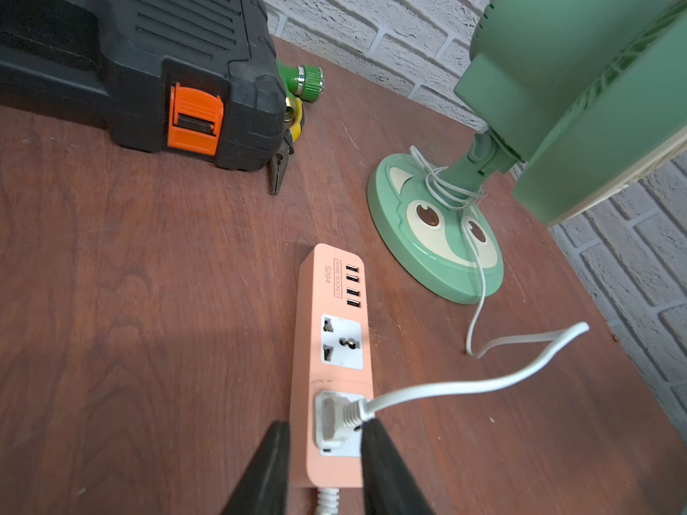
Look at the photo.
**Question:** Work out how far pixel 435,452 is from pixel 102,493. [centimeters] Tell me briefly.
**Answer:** distance from pixel 435,452 to pixel 102,493 is roughly 21.8 cm

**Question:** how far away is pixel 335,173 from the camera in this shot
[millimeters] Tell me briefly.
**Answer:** The camera is separated from pixel 335,173 by 340 mm.

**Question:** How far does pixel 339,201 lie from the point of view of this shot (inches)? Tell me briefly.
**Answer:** From the lens, pixel 339,201 is about 12.6 in away.

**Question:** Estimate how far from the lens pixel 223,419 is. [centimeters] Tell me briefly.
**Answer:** The distance from the camera to pixel 223,419 is 16.7 cm.

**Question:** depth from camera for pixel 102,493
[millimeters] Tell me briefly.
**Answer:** The distance from the camera to pixel 102,493 is 128 mm.

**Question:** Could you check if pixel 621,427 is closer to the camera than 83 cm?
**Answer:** Yes

